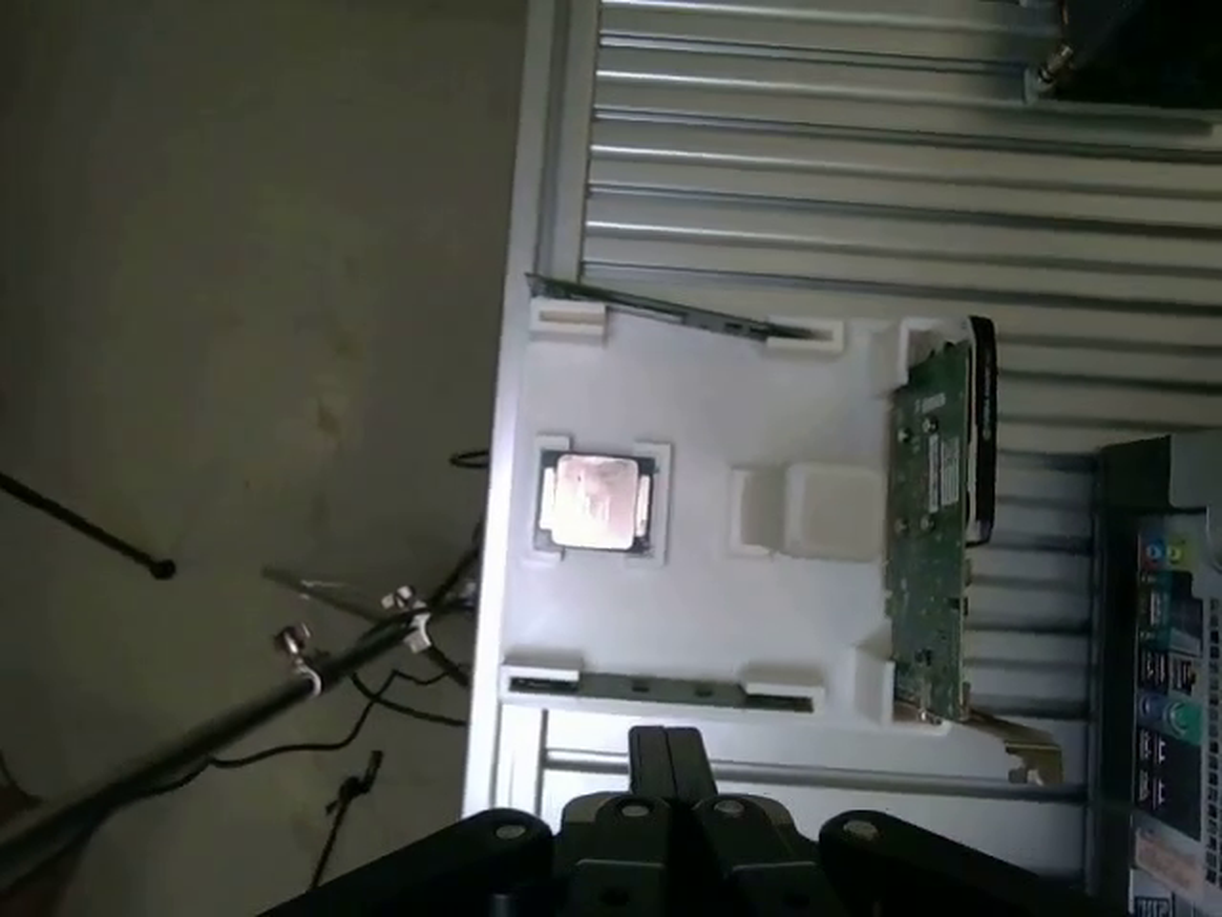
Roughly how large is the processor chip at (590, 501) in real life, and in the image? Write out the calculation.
True size ≈ 5.1 cm
Opposite edges: (540, 498), (651, 506)
Apparent size = sqrt((651 - 540)^2 + (506 - 498)^2) = 111 px
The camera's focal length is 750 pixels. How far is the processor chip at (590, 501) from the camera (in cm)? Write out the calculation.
Distance = focal length * true size / apparent size = 750 * 5.1 / 111 = 34.5 cm
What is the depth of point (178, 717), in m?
1.222
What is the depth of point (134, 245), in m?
1.286
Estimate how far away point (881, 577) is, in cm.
35.2
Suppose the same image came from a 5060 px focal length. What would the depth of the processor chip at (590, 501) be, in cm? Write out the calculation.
Distance = focal length * true size / apparent size = 5060 * 5.1 / 111 = 232.5 cm
